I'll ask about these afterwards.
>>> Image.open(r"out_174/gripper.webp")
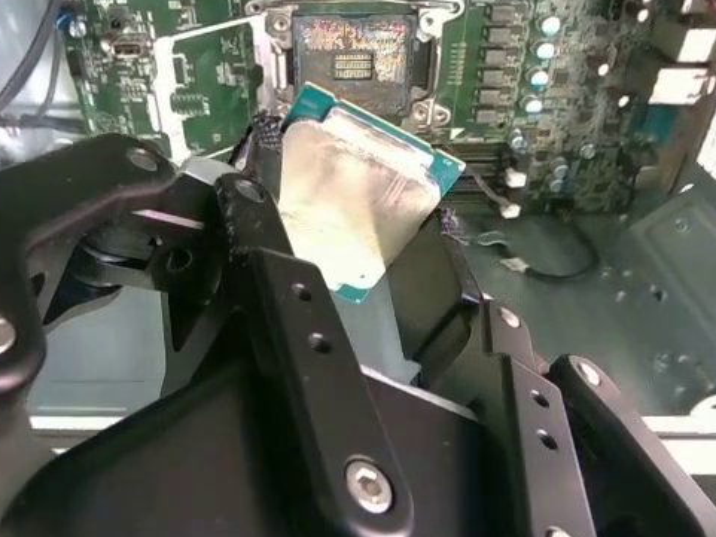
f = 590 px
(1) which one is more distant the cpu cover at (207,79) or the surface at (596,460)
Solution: The cpu cover at (207,79).
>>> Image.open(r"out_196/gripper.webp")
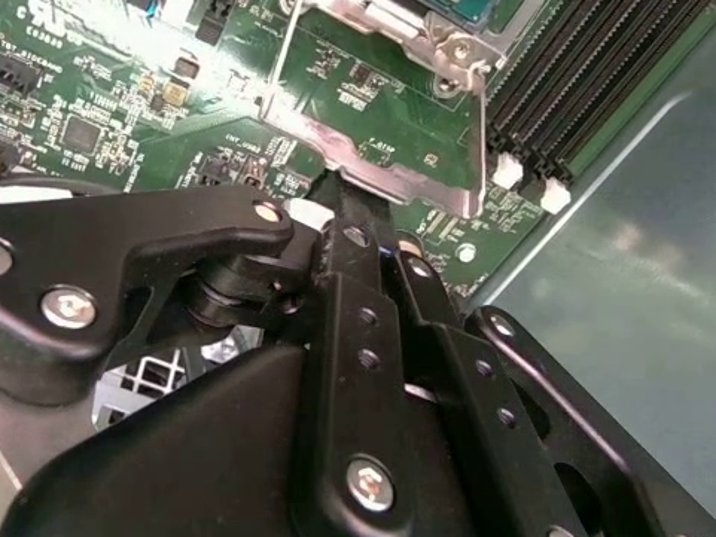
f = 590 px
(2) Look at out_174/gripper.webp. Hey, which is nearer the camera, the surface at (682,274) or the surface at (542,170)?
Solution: The surface at (682,274).
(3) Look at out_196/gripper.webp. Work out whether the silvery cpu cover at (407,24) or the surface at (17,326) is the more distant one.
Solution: The silvery cpu cover at (407,24).
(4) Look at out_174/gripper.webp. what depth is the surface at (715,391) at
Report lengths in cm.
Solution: 23.2 cm.
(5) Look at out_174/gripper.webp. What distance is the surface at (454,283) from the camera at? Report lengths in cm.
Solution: 13.1 cm.
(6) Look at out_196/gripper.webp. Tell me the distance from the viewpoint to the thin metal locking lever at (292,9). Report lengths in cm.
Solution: 17.2 cm.
